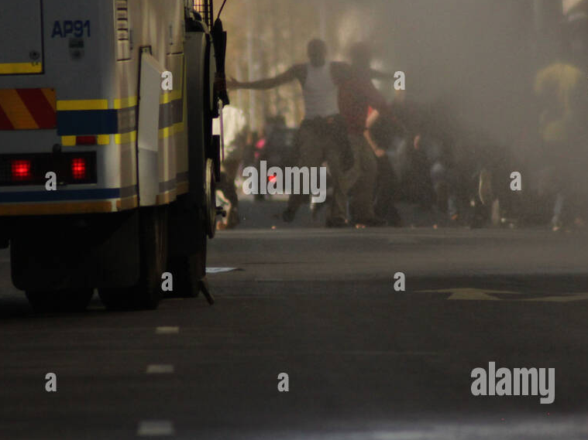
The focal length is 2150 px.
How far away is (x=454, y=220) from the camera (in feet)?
102

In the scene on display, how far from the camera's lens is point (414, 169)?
115ft

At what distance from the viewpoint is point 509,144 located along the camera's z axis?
31.3 metres

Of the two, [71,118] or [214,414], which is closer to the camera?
[214,414]

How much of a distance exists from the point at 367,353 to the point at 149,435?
290 centimetres

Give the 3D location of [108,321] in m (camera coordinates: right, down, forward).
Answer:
(-1.10, 0.60, 12.68)

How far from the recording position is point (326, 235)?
989 inches

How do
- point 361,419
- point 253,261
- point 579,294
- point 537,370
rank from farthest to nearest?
point 253,261
point 579,294
point 537,370
point 361,419

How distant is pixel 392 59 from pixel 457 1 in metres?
2.23

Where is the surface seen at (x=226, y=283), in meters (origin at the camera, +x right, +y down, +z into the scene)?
(-0.51, 0.48, 16.26)

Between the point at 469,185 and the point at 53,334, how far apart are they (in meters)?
19.0

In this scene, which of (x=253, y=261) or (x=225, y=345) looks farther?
(x=253, y=261)

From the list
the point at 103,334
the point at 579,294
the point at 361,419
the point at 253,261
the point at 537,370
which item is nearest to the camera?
the point at 361,419

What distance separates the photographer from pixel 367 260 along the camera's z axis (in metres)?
19.2

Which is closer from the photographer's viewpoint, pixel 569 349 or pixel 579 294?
pixel 569 349

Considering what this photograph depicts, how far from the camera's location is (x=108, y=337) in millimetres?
11504

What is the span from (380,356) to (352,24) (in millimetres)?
30449

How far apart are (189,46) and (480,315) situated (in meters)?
2.81

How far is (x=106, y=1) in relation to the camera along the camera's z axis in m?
12.2

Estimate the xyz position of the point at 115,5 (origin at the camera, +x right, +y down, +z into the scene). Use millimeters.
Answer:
(-1020, -1227, 12252)

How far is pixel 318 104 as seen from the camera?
89.9 ft

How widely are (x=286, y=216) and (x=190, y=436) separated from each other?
2352 cm

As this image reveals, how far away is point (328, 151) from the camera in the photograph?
27642 mm
